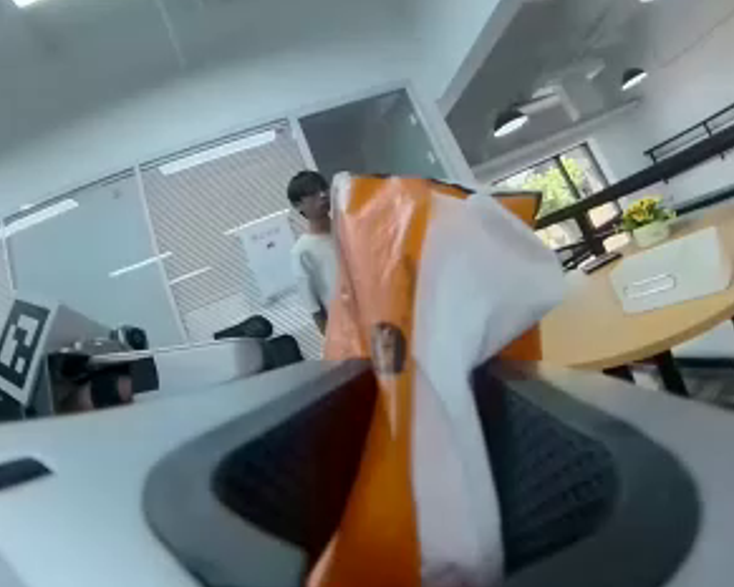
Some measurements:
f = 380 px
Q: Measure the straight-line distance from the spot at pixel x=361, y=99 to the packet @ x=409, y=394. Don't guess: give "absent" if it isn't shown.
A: Estimated: 2.54 metres.
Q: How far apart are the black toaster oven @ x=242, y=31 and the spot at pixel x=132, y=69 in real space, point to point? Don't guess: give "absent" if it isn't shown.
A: absent
